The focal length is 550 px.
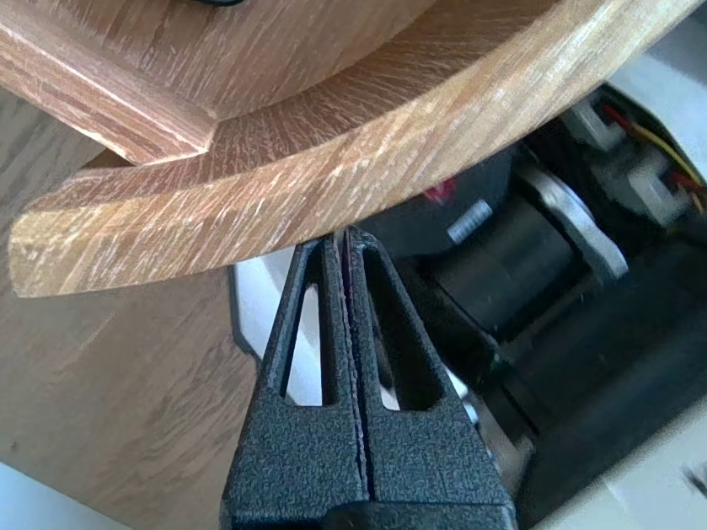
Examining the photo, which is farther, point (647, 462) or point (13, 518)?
point (13, 518)

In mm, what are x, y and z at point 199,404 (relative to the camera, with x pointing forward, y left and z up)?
(866, 251, -226)

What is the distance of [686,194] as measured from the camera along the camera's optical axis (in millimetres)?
589

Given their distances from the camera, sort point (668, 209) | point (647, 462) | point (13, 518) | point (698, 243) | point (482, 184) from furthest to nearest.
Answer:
point (13, 518) > point (668, 209) > point (482, 184) > point (698, 243) > point (647, 462)

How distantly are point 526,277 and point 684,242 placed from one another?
294 mm

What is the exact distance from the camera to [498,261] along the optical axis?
59.5cm

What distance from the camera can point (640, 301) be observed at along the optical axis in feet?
0.98

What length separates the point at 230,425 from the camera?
88.9cm

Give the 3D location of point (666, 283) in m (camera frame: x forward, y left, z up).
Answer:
(0.292, -0.154, -0.009)

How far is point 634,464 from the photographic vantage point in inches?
8.74

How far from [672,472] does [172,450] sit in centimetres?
83.2

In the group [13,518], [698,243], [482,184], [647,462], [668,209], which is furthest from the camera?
[13,518]

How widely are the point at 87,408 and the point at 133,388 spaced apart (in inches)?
3.34

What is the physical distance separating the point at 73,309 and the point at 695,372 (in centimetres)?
76.1

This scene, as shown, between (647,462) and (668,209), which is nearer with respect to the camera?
(647,462)

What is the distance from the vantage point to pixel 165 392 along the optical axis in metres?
0.85

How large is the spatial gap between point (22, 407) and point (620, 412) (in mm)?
868

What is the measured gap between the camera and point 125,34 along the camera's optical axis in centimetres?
16.5

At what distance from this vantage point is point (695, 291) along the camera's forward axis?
0.27m

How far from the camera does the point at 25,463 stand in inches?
33.50

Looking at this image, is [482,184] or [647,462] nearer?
[647,462]

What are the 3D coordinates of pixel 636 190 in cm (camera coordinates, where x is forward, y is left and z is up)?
(60.0, -28.9, 7.8)

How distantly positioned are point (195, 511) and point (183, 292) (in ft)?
1.40
